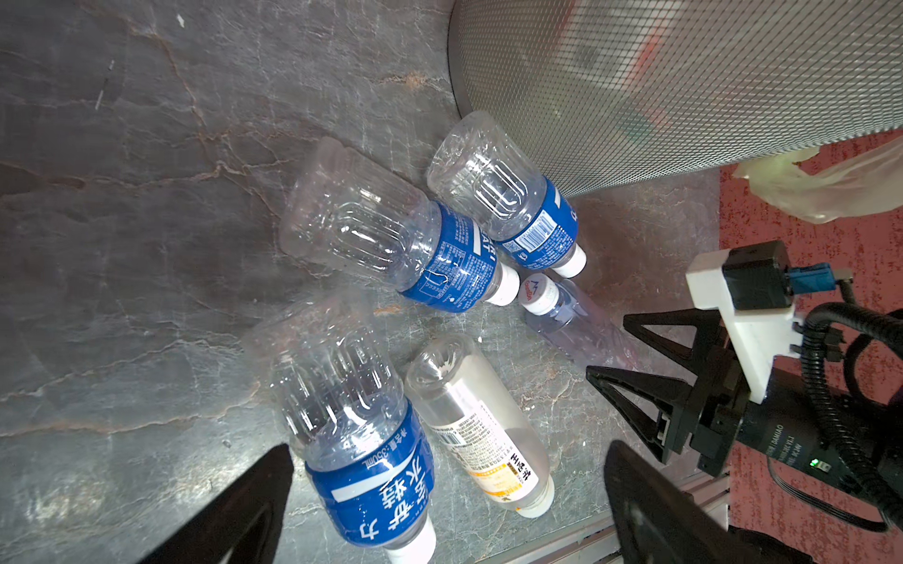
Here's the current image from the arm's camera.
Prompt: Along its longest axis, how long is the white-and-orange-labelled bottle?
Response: 15.5 centimetres

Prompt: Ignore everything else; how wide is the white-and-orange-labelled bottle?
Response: 5.6 centimetres

